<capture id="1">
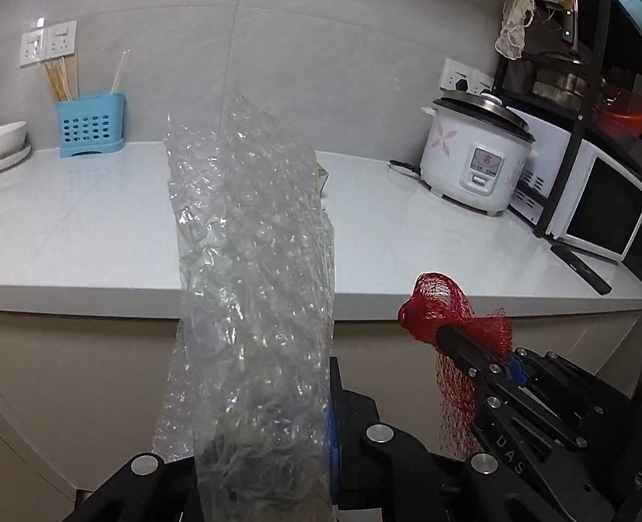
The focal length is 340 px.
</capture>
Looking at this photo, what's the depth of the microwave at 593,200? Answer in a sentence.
Along the camera's viewing axis, the microwave at 593,200 is 57.2 centimeters out.
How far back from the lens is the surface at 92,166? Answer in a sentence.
Measured from the camera, the surface at 92,166 is 52.9 centimeters away.
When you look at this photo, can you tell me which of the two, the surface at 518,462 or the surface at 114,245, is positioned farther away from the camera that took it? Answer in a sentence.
Between the surface at 518,462 and the surface at 114,245, the one lying at greater depth is the surface at 114,245.
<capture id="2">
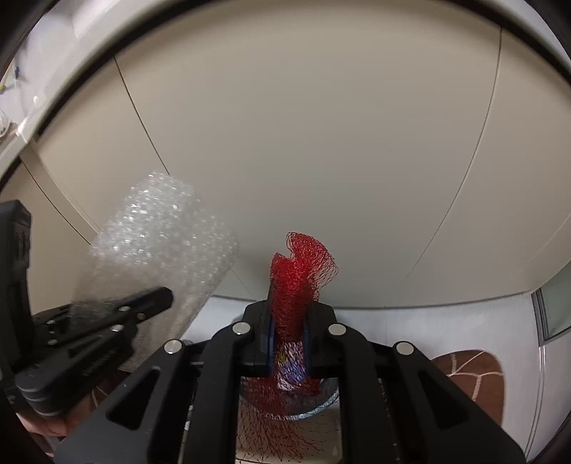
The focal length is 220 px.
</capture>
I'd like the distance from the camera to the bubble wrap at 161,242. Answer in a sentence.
The range from the camera to the bubble wrap at 161,242 is 17.3 centimeters.
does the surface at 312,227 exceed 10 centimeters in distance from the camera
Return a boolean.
true
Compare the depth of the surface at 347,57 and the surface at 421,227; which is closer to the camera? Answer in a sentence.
Looking at the surface at 347,57 and the surface at 421,227, the camera sits closer to the surface at 347,57.
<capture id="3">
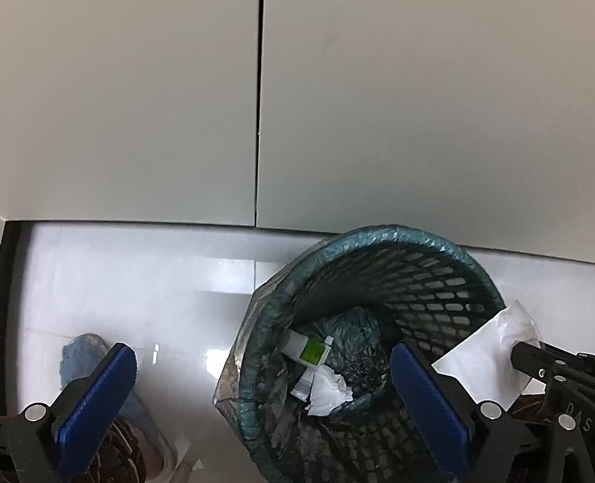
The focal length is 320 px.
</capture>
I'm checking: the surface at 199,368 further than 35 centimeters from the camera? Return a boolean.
true
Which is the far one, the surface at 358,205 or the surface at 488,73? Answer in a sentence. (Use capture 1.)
Of the surface at 358,205 and the surface at 488,73, the camera is farther from the surface at 488,73.
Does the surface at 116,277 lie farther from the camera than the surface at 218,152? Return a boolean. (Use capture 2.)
false
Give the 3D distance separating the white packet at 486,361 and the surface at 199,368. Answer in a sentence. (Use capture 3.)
The vector from the white packet at 486,361 to the surface at 199,368 has a length of 41.6 centimeters.
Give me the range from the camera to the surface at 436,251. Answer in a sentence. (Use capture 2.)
The estimated depth of the surface at 436,251 from the camera is 34.1 centimeters.
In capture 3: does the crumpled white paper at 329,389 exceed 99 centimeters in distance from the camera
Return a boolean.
false
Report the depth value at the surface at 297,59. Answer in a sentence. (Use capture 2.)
The surface at 297,59 lies at roughly 14.3 centimeters from the camera.
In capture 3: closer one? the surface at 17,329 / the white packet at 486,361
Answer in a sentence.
Between the surface at 17,329 and the white packet at 486,361, the one closer to the camera is the white packet at 486,361.
